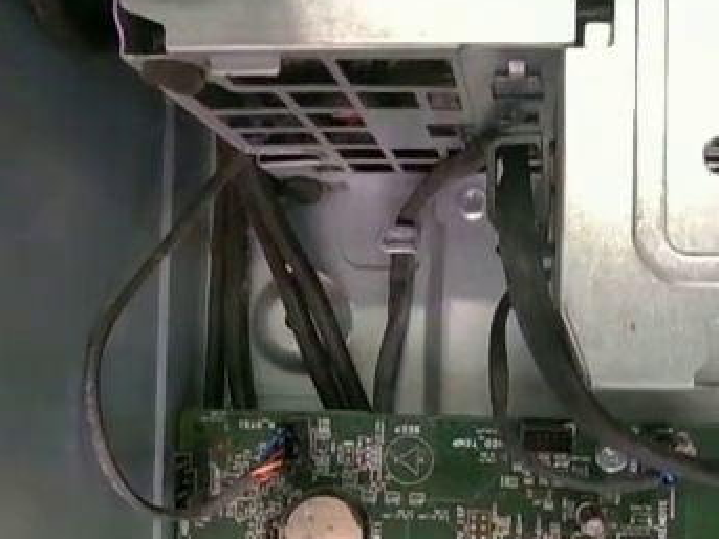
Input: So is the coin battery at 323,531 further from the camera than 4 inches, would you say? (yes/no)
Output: Yes
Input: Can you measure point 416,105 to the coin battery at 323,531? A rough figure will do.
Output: Estimated: 4 inches.
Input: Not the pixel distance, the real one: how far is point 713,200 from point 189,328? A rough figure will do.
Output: That's roughly 6 inches.
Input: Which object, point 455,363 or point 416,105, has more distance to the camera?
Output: I think point 455,363.
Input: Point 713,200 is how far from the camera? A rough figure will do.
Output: Roughly 5 inches from the viewpoint.
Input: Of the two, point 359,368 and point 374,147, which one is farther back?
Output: It would be point 359,368.
